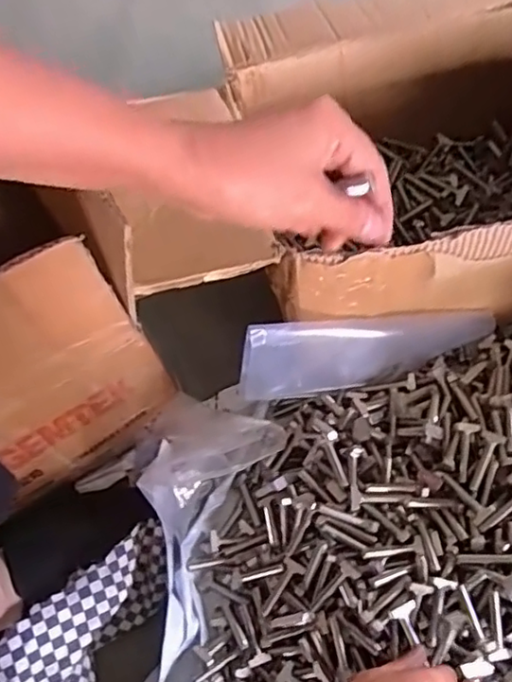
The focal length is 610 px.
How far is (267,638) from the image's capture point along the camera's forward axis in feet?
1.62

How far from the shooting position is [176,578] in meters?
0.53

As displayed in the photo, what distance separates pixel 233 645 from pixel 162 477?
0.18 metres

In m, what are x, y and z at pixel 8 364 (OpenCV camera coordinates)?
(-0.177, 0.024, 0.467)

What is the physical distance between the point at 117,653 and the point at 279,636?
0.16m

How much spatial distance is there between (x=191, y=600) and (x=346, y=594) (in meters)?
0.15

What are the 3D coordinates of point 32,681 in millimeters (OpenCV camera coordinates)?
(-177, 272, 459)

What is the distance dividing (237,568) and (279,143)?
1.230 ft

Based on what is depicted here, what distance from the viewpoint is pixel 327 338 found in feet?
1.77

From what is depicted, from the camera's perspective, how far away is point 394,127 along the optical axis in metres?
0.71

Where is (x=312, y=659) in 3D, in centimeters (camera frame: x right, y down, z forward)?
(4.7, 27.2, 47.1)

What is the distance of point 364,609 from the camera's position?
0.46m

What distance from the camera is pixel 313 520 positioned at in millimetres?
507

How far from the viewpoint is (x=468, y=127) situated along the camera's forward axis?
71.1 cm

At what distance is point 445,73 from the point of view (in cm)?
66.6

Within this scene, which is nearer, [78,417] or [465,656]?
[465,656]

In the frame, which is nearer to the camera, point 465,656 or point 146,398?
point 465,656

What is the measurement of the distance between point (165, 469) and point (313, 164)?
0.27 metres

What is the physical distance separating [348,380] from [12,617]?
1.164 feet

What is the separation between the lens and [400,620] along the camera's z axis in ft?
1.44
